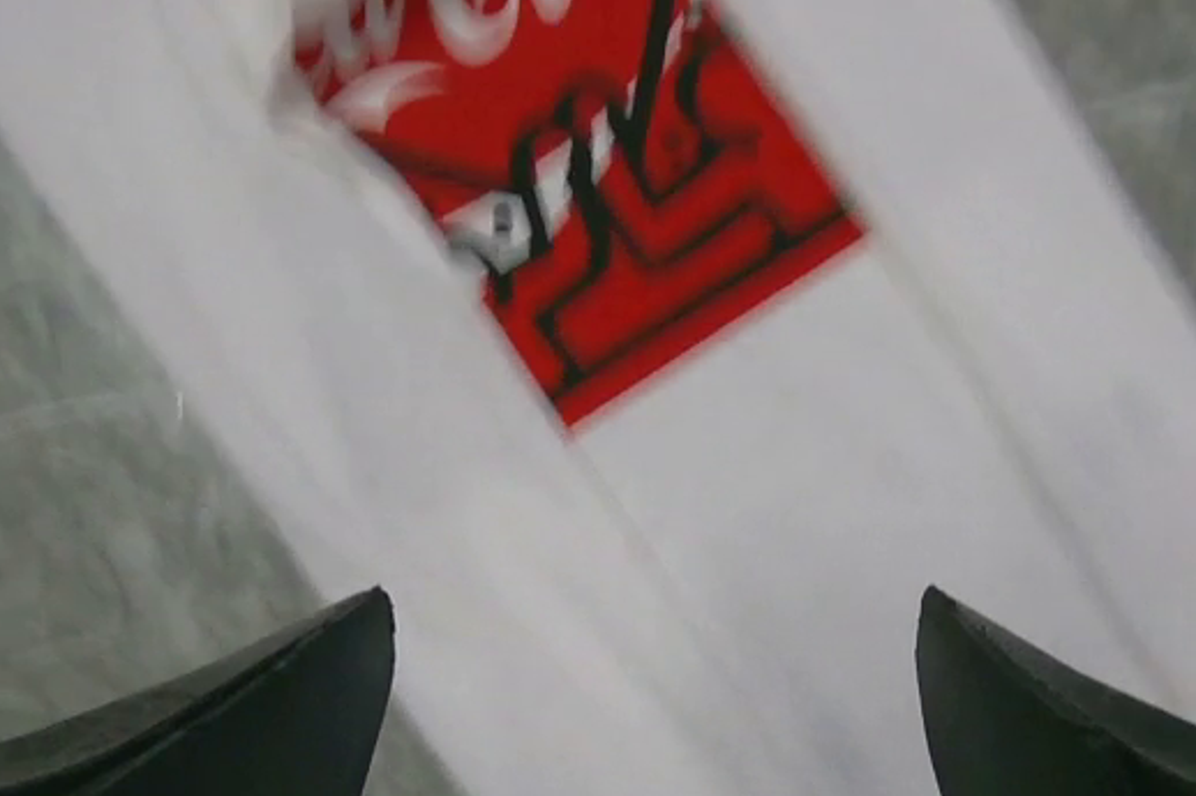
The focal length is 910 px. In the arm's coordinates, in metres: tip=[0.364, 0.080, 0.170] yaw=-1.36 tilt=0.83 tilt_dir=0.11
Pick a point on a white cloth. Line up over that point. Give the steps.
White cloth: pixel (656, 605)
Going straight down, the gripper lands at: (622, 533)
Error right in the picture ~ 0.012 m
Error up in the picture ~ -0.026 m
Picture right, in the arm's axes = (cos(yaw), sin(yaw)) = (cos(-1.36), sin(-1.36)) = (0.209, -0.978)
Picture up, in the arm's axes = (-sin(yaw), cos(yaw)) = (0.978, 0.209)
Move = error right * picture right + error up * picture up = 0.012 * (0.209, -0.978) + (-0.026) * (0.978, 0.209) = (-0.023, -0.017) m
Goal = tip + move = (0.364, 0.080) + (-0.023, -0.017) = (0.341, 0.063) m
Length of the move = sqrt((-0.023)**2 + (-0.017)**2) = 0.029 m
Already lined up (within 0.02 m)? 0.029 >= 0.02, so no
